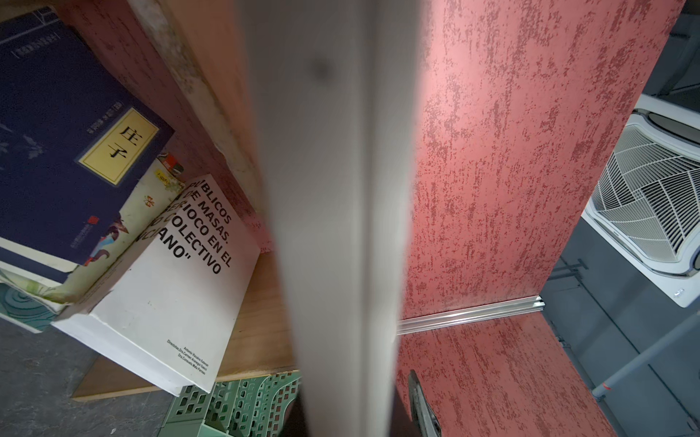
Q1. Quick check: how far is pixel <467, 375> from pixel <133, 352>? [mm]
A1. 833 mm

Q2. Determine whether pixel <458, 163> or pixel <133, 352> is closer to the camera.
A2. Pixel <133, 352>

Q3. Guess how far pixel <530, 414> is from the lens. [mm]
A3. 650 mm

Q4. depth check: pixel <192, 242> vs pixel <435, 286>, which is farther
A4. Pixel <435, 286>

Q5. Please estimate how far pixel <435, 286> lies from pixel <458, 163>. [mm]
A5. 409 mm

